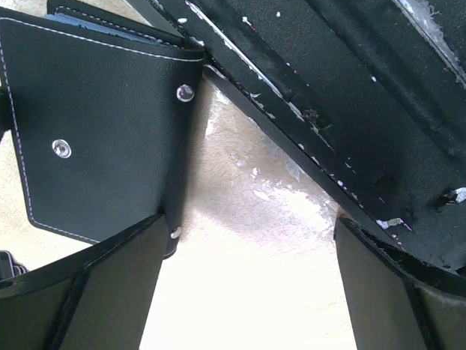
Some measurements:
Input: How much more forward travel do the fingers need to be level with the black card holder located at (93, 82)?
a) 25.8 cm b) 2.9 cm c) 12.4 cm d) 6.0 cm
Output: b)
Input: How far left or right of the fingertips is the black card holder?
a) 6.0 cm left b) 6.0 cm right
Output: a)
